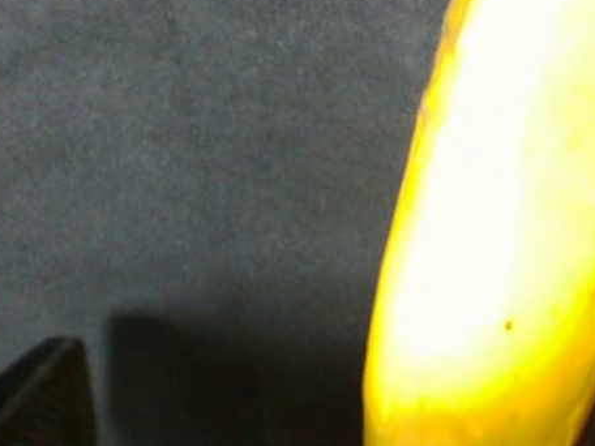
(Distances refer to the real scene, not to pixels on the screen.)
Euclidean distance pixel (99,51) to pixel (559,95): 77 millimetres
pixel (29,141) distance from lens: 139 millimetres
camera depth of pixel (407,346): 107 millimetres
